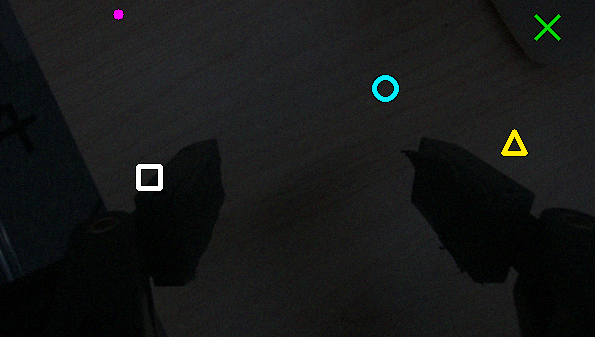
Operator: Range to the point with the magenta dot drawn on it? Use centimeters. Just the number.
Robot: 14.2
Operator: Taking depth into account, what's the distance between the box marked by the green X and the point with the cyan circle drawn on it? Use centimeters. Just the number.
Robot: 6.4
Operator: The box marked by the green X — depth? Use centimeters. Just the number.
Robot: 11.8
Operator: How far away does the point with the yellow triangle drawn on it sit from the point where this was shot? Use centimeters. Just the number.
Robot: 13.7
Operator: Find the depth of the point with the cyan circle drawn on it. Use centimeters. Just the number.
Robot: 13.9
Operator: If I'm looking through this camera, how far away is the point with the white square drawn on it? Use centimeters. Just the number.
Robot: 13.7
